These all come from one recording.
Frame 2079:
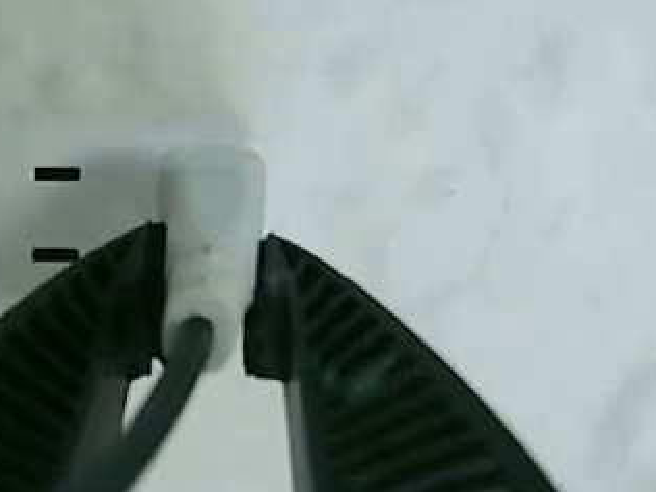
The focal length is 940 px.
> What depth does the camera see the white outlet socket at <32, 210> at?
6.0 in.
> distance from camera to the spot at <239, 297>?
4.9 in.
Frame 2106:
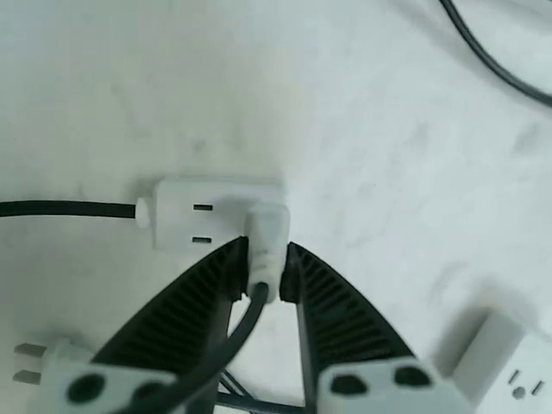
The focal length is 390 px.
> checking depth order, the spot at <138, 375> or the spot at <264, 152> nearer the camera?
The spot at <138, 375>.
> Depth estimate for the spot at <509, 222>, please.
6.4 in.
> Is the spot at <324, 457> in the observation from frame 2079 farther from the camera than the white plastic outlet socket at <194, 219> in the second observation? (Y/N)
N.
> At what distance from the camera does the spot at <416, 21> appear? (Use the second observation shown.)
5.9 in.
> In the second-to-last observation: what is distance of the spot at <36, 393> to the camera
4.0 in.
